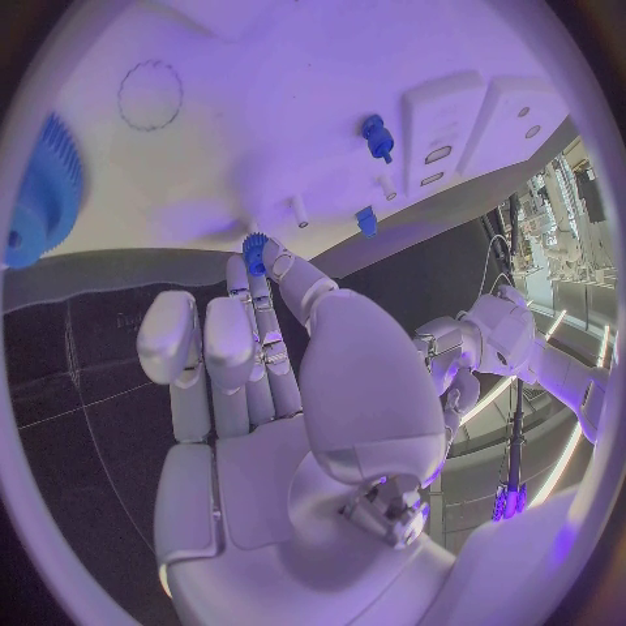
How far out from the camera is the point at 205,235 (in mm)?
120

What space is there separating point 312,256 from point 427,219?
243mm

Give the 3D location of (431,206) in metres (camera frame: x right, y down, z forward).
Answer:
(0.201, -0.137, 0.222)

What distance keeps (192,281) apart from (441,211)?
0.42m

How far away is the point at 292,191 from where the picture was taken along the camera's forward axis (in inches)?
4.54

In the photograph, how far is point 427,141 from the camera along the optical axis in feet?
0.26

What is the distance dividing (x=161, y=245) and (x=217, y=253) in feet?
0.19

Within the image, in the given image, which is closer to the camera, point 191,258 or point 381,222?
point 191,258

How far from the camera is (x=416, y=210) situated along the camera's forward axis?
22.5 centimetres

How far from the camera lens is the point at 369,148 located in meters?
0.08

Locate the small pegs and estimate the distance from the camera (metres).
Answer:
(299, 210), 0.124 metres

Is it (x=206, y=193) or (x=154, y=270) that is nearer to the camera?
(x=206, y=193)

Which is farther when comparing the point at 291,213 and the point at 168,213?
the point at 291,213

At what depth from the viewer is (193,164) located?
62 millimetres

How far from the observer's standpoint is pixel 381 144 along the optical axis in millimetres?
72

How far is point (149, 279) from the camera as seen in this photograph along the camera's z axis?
134 millimetres

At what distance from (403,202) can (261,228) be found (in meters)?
0.18

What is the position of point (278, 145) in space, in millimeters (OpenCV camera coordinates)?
(-14, -69, 74)
